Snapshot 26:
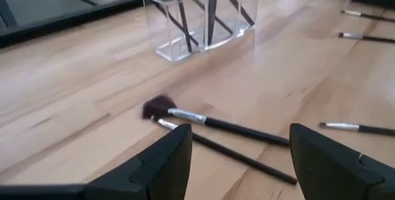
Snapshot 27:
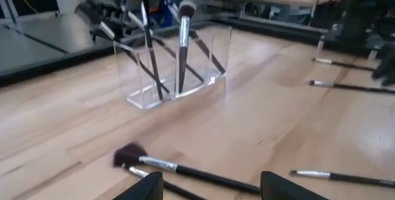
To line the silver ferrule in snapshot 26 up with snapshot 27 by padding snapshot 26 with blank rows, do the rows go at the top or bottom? Top
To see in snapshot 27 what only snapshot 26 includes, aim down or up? Down
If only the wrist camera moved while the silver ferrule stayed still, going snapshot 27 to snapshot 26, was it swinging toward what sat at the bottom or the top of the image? The bottom
